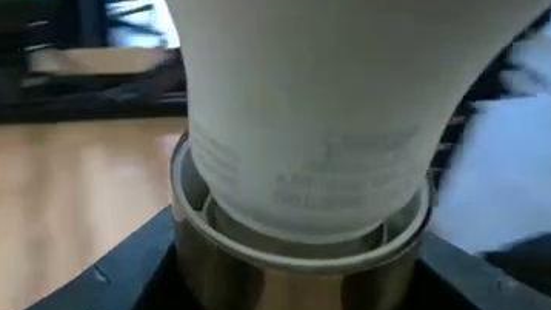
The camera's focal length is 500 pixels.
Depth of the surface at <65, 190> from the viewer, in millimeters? It's roughly 447 mm from the lens.
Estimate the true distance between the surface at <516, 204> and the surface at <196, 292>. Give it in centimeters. They're about 171.0 cm apart.
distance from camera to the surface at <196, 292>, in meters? The depth is 0.081 m.
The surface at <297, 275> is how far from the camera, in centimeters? The surface at <297, 275> sits about 7.3 cm away.
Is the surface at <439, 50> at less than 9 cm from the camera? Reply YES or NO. YES
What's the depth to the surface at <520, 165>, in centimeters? About 181.2 cm.
